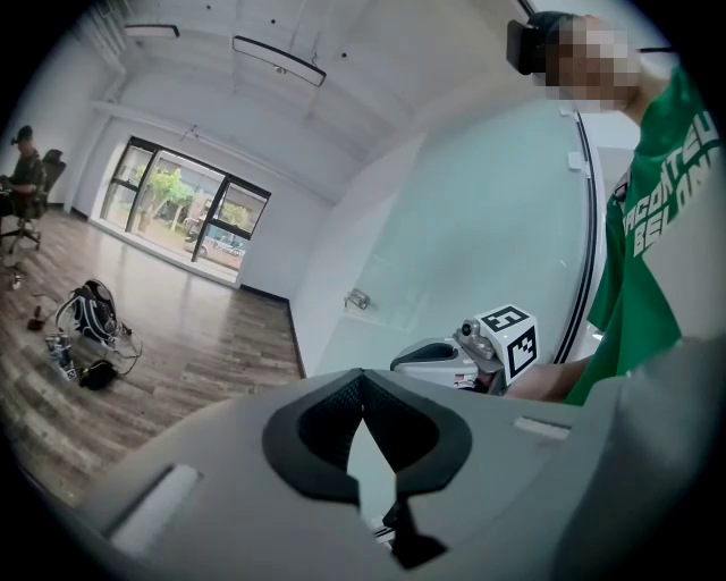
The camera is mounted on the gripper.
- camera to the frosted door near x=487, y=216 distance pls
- 458 millimeters
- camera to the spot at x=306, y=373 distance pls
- 1391 millimeters
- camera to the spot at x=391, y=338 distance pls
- 628 millimeters
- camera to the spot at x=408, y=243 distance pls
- 747 millimeters
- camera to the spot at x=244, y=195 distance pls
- 2421 millimeters
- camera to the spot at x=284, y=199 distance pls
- 2561 millimeters
